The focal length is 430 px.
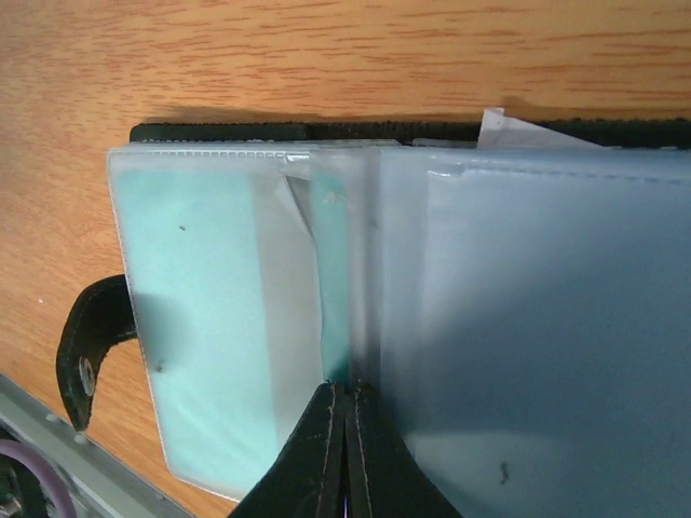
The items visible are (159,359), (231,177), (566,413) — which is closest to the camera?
(566,413)

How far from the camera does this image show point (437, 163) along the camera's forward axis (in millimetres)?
64

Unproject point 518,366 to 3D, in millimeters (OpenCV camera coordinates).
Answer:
(28, 17, 66)

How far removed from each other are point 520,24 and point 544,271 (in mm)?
36

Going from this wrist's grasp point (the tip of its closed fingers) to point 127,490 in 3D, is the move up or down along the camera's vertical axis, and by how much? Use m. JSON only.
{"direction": "down", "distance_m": 0.083}

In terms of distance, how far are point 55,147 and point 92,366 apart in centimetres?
7.8

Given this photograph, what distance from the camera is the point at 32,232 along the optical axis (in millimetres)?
164

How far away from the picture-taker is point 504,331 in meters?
0.066

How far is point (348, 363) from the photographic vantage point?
0.085 m

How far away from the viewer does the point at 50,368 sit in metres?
0.195

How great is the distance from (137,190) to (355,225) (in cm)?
5.6

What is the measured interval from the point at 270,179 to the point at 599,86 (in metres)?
0.055

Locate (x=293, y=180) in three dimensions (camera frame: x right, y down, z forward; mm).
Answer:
(-9, -14, 79)

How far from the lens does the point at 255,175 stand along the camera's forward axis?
0.270 ft

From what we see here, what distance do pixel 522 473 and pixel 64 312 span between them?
0.174 meters

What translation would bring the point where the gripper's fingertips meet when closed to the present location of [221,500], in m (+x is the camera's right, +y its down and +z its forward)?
(-0.043, 0.052, 0.052)

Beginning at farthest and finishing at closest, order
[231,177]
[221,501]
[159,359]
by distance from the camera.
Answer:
[221,501] > [159,359] > [231,177]

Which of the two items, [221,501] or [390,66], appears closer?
[390,66]

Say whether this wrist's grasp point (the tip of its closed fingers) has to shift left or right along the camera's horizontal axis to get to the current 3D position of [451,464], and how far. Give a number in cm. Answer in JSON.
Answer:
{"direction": "right", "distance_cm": 2.0}

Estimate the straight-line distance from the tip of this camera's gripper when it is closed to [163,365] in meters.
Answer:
0.053

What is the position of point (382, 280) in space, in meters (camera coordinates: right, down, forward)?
(0.007, 0.004, 0.075)

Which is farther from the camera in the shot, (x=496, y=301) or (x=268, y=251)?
(x=268, y=251)

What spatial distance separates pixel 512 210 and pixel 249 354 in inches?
2.61

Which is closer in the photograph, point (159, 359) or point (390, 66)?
point (390, 66)

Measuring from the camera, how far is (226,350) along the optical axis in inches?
4.01

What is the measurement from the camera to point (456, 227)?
65 millimetres

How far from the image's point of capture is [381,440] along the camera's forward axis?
65 mm
